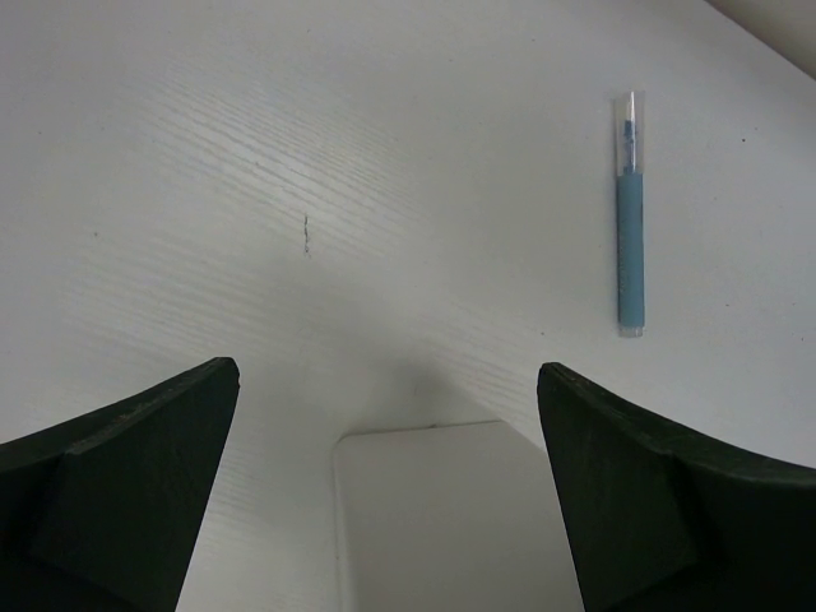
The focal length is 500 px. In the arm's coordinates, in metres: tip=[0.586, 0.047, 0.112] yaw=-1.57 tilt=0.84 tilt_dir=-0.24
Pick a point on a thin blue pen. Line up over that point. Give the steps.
Thin blue pen: pixel (627, 105)
Going straight down, the gripper lands at: (347, 339)
Error right in the picture: about 0.132 m
Error up in the picture: about 0.110 m
Picture right, in the arm's axes = (cos(yaw), sin(yaw)) = (cos(-1.57), sin(-1.57)) = (0.001, -1.000)
Picture up, in the arm's axes = (-sin(yaw), cos(yaw)) = (1.000, 0.001)
Move = error right * picture right + error up * picture up = 0.132 * (0.001, -1.000) + 0.110 * (1.000, 0.001) = (0.110, -0.132) m
Goal = tip + move = (0.586, 0.047) + (0.110, -0.132) = (0.696, -0.085) m
Distance to move = sqrt(0.110^2 + (-0.132)^2) = 0.172 m
Already lined up (within 0.02 m)? 0.172 >= 0.02, so no
